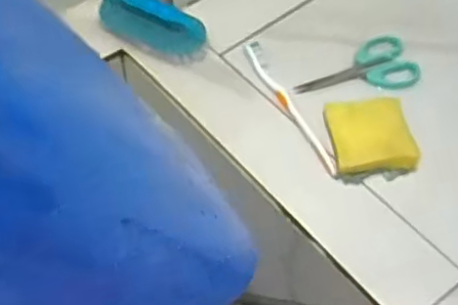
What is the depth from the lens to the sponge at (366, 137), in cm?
59.3
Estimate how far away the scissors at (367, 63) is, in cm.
65.3
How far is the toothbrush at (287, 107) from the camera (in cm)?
63.1
